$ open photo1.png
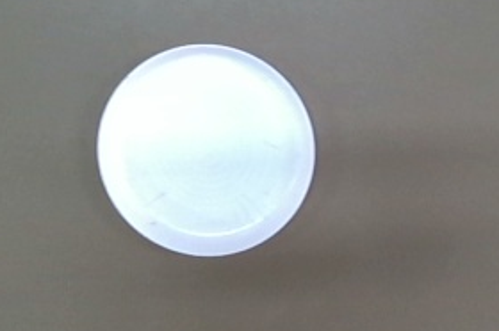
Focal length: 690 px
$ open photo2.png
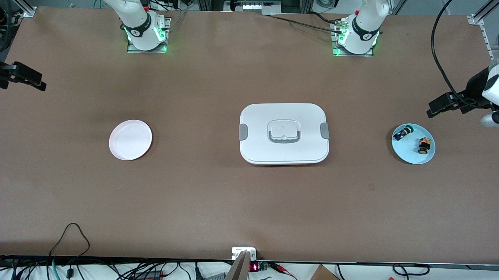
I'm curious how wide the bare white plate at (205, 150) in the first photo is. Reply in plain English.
Close to 7.4 in.
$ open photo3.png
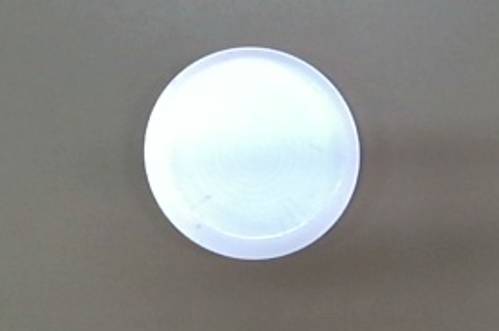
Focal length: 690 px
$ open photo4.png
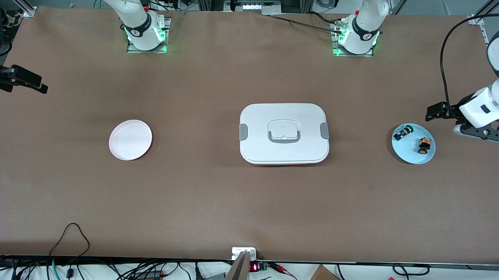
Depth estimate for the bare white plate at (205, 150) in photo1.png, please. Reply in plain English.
I'd say 23.8 in.
